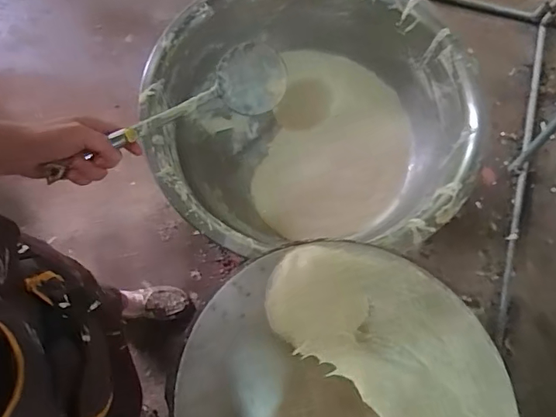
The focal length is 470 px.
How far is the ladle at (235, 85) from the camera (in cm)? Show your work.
Edge pixels: (46, 181), (284, 63)
Physical span ≈ 33.3 cm
Span in the image = √((284 − 46)² + (181 − 63)²) = 266 px
Depth = focal length × physical span / span in the image = 470 × 33.3 / 266 = 58.8 cm
